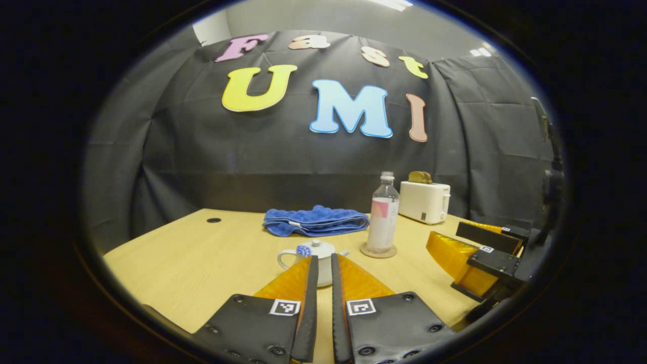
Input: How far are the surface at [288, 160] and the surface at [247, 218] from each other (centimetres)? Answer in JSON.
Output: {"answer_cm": 30.8}
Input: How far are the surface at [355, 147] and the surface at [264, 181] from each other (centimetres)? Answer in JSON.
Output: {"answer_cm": 41.0}
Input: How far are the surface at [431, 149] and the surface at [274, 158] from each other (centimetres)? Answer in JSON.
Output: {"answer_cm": 80.2}
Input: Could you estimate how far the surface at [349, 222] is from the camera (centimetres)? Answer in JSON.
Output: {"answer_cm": 50.8}
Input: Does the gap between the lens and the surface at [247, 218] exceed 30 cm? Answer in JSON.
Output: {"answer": true}
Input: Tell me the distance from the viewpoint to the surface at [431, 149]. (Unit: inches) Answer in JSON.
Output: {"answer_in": 28.4}
